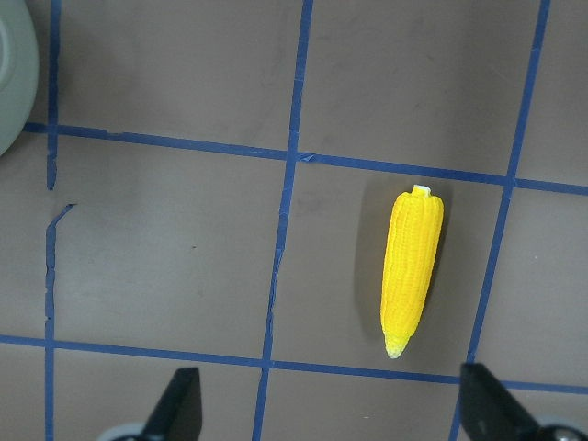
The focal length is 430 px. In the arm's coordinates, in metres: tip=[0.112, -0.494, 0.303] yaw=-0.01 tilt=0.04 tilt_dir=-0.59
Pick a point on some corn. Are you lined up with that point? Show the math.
Corn: at (411, 266)
Where the gripper would land: (297, 236)
Error right in the picture ≈ 0.112 m
Error up in the picture ≈ -0.027 m
Picture right, in the arm's axes = (cos(yaw), sin(yaw)) = (cos(-0.01), sin(-0.01)) = (1.000, -0.010)
Picture up, in the arm's axes = (-sin(yaw), cos(yaw)) = (0.010, 1.000)
Move = error right · picture right + error up · picture up = 0.112 · (1.000, -0.010) + (-0.027) · (0.010, 1.000) = (0.112, -0.028) m
Goal = tip + move = (0.112, -0.494) + (0.112, -0.028) = (0.224, -0.522) m
Length of the move = √(0.112² + (-0.028)²) = 0.115 m
Lined up (within 0.02 m)? 0.115 ≥ 0.02, so no
